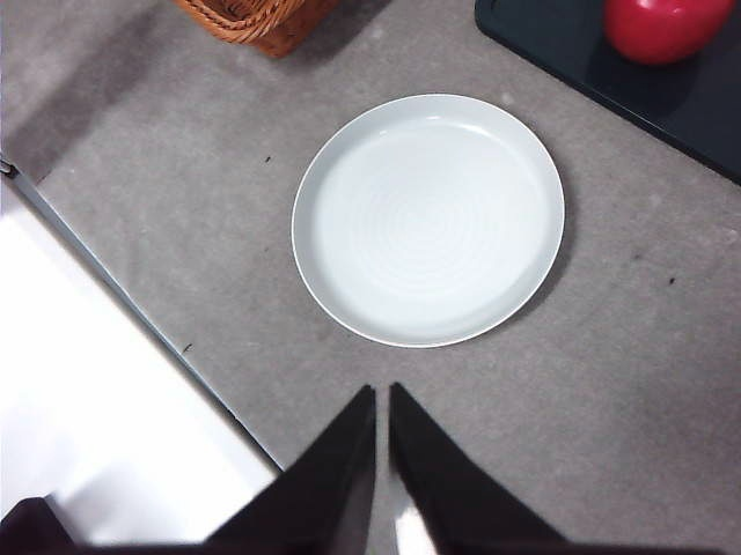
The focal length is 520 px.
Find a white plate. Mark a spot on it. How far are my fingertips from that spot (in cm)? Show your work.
Where the fingertips would meet: at (383, 401), depth ≈ 12.3 cm
White plate: at (428, 226), depth ≈ 36.8 cm
Ahead = object depth − fingertip depth = 36.8 − 12.3 = 24.5 cm
Right of the fingertips ≈ 3.4 cm
Down from the fingertips ≈ -6.5 cm
Total distance = √(ahead² + right² + down²) = √(24.5² + 3.4² + (-6.5)²) = 25.6 cm
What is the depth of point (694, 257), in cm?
32.5
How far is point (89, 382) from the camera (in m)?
0.395
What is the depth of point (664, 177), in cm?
34.4
